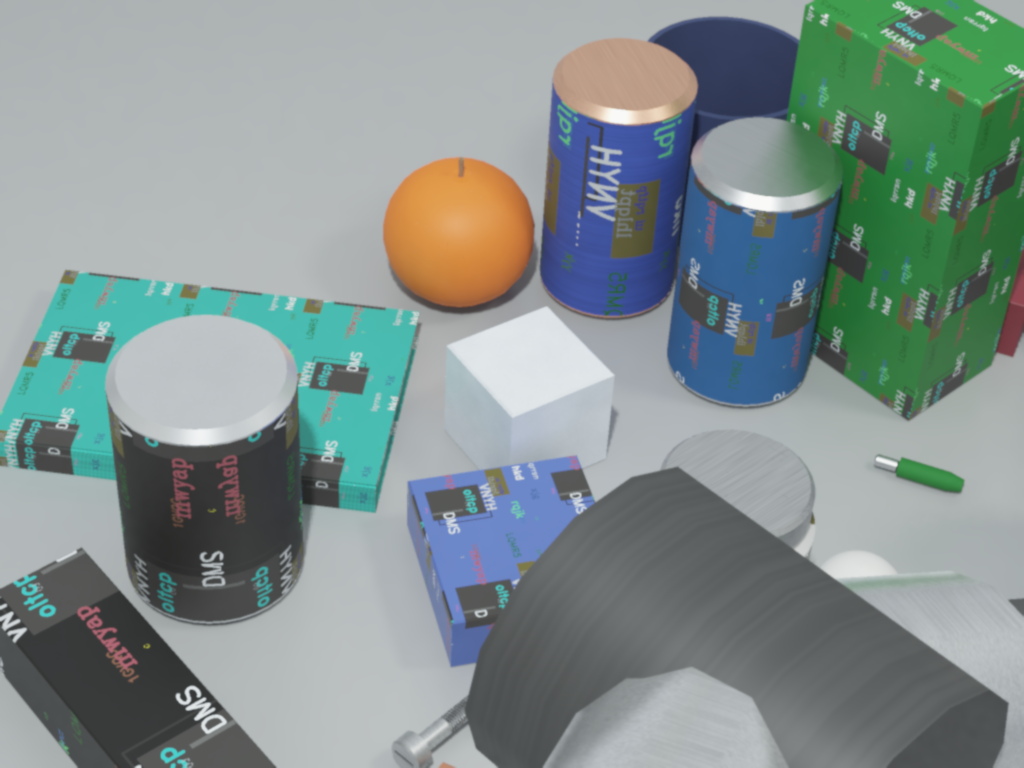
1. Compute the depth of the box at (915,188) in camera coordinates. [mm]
903 millimeters
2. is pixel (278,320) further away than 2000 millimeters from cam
no
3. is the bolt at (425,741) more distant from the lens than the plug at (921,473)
no
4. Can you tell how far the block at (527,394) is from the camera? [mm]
898 millimeters
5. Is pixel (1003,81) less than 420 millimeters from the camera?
no
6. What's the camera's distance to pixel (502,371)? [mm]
908 millimeters
